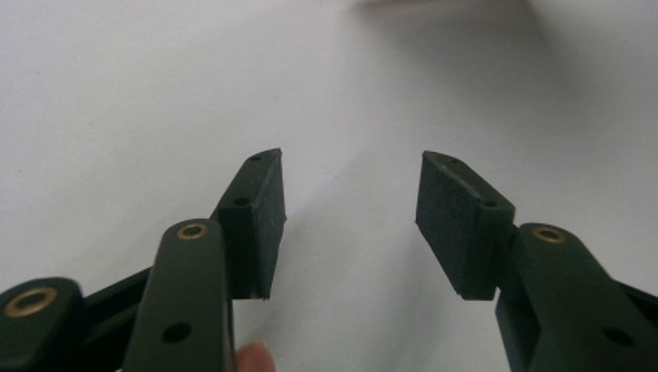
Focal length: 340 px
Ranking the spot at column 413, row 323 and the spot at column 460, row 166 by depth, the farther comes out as the spot at column 413, row 323.
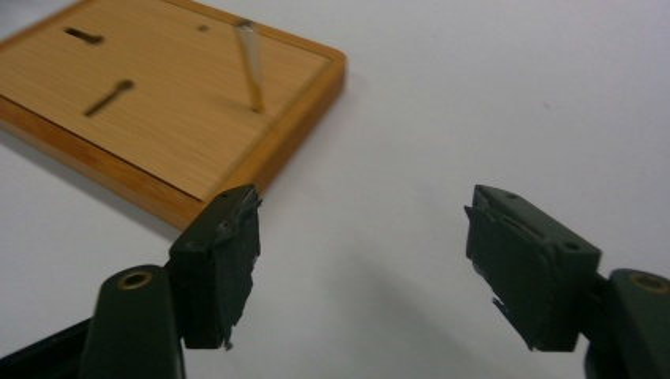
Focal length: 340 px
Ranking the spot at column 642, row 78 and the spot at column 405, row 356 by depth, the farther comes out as the spot at column 642, row 78.
